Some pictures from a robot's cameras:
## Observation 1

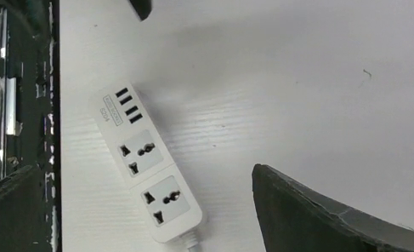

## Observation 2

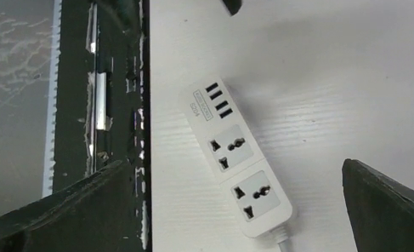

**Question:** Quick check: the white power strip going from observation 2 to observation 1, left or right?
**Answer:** left

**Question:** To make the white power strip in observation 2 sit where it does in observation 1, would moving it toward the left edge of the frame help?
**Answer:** yes

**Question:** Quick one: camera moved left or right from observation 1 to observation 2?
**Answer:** left

